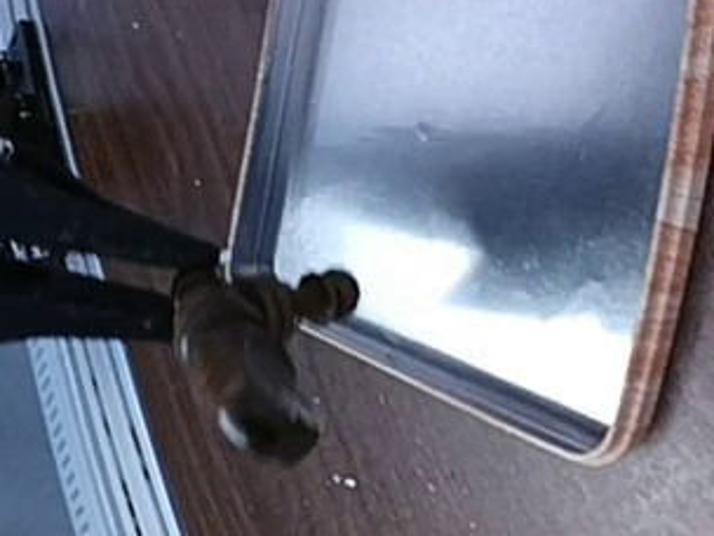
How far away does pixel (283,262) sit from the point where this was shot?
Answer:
295 mm
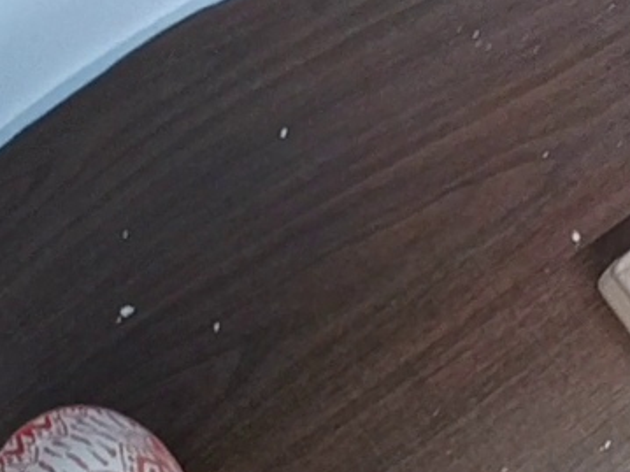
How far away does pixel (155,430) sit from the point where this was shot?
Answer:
290 mm
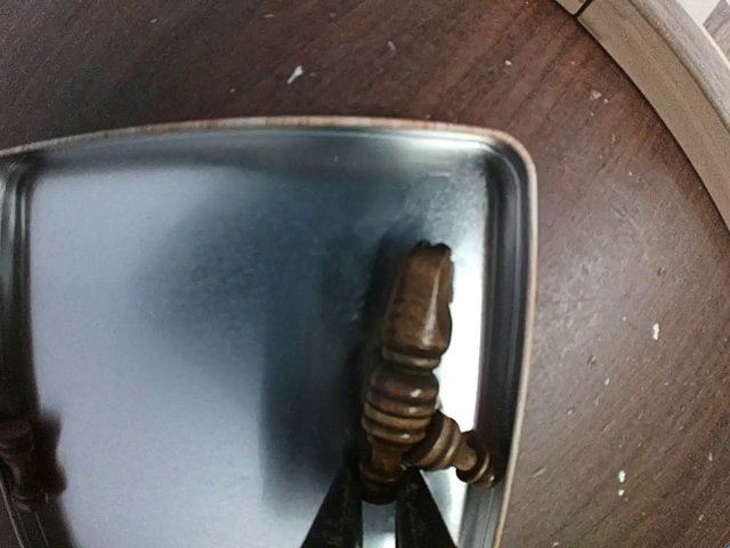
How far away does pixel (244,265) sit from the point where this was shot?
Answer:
92 mm
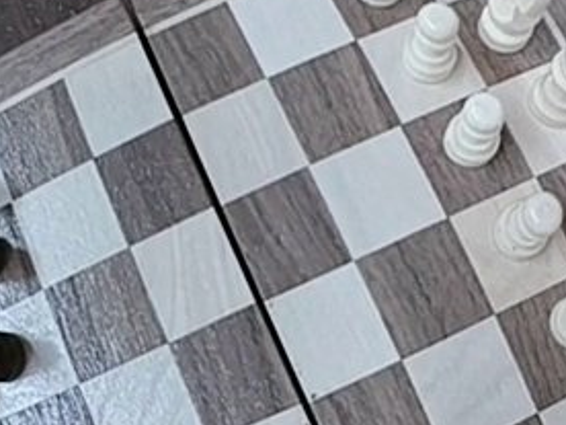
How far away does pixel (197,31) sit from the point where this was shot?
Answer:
214 mm
